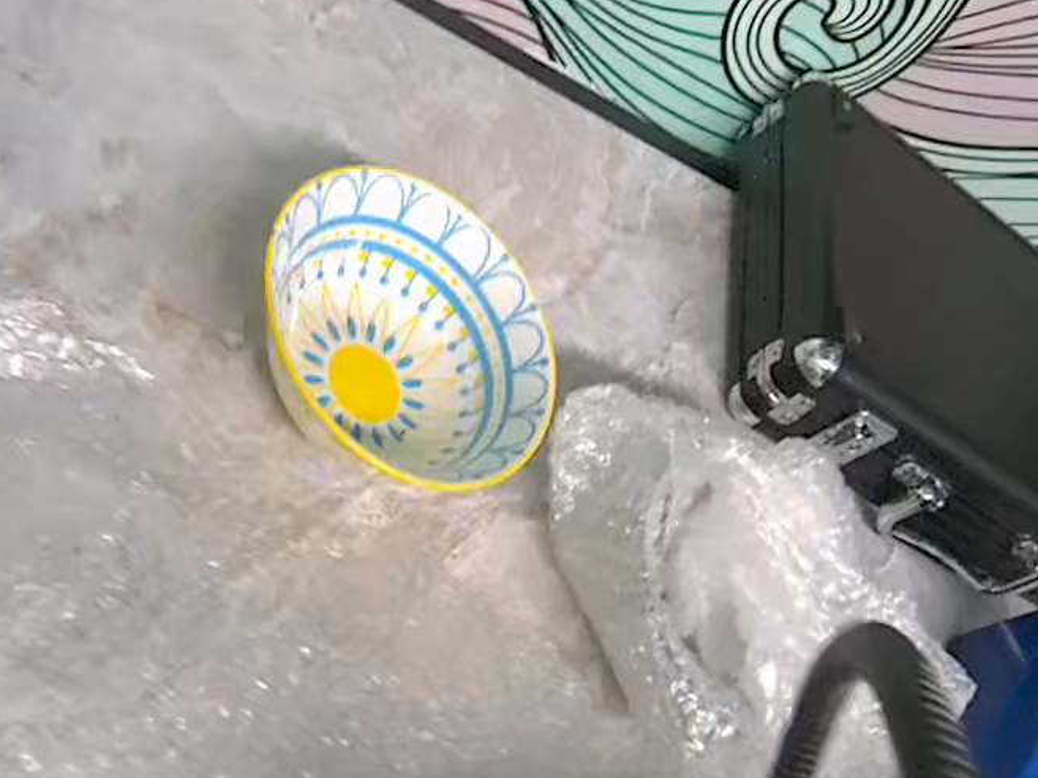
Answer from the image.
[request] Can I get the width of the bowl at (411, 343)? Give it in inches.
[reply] 4.3 inches
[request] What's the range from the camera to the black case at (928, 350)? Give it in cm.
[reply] 54.3 centimeters
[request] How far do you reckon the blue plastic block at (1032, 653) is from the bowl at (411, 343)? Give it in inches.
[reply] 13.6 inches
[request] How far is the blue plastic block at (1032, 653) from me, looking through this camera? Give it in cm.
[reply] 52.3 centimeters
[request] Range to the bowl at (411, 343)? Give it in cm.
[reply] 43.8 centimeters
